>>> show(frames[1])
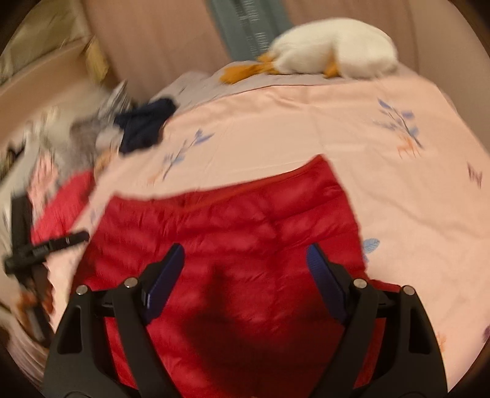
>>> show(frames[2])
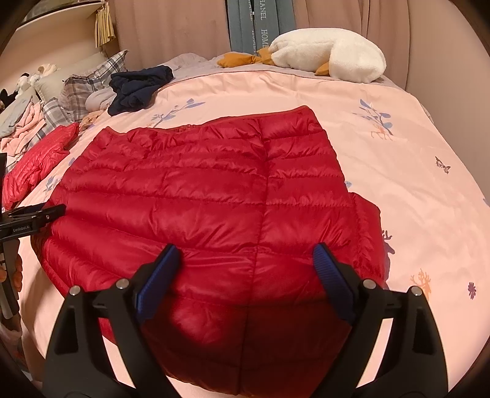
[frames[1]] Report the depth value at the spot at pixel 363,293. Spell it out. Six centimetres
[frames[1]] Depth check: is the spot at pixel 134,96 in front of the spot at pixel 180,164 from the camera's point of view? No
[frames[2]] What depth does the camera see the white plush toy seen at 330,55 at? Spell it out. Forty-seven centimetres
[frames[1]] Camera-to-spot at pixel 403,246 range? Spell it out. Sixteen centimetres
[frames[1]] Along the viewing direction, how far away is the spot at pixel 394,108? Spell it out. Thirty-six centimetres
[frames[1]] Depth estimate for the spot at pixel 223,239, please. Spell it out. Eighteen centimetres
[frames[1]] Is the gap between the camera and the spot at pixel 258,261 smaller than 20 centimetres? Yes
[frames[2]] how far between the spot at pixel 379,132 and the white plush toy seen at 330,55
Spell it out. Thirty-seven centimetres
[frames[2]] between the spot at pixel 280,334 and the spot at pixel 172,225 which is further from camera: The spot at pixel 172,225
